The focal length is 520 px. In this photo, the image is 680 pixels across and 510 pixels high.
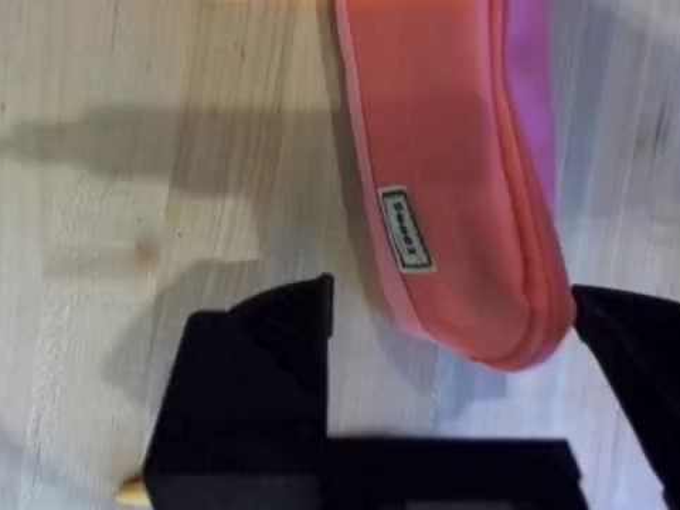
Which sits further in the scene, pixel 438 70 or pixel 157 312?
pixel 157 312

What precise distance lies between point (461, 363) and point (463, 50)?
0.16 metres

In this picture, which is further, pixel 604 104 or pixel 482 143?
pixel 604 104

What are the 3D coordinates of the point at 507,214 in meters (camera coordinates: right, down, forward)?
(0.060, -0.014, 0.186)

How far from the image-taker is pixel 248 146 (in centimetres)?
23.3

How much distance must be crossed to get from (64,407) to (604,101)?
11.79 inches

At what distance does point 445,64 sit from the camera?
16.4 centimetres

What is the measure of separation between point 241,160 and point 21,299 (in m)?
0.11

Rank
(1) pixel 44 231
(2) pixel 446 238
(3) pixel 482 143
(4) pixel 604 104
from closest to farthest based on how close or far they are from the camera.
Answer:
(3) pixel 482 143 → (2) pixel 446 238 → (1) pixel 44 231 → (4) pixel 604 104

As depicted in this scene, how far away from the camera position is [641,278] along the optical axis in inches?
11.12

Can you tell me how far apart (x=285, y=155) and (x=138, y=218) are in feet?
0.23

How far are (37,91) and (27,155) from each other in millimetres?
27

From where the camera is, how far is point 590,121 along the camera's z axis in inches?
10.62

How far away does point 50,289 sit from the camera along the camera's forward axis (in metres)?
0.22

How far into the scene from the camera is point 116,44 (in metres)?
0.22

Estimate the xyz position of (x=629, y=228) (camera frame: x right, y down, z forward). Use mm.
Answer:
(156, -14, 279)

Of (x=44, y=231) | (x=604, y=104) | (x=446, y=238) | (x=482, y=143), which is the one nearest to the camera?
(x=482, y=143)

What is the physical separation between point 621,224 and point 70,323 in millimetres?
276

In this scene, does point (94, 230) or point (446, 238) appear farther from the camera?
point (94, 230)

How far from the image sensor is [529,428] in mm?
273

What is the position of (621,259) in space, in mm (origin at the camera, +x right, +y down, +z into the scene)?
(151, 3, 279)

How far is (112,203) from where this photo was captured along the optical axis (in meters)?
0.22

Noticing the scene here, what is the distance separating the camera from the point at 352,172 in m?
0.24
